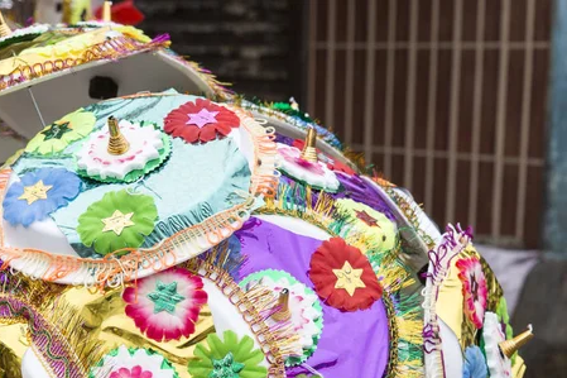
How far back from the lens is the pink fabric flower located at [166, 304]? About 148.9cm
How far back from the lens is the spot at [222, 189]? About 152.9cm
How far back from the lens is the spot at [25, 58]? About 163.1cm
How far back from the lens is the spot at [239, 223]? About 151.7cm
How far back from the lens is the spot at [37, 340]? About 149.1cm
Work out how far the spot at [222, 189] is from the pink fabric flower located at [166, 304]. About 11.3cm
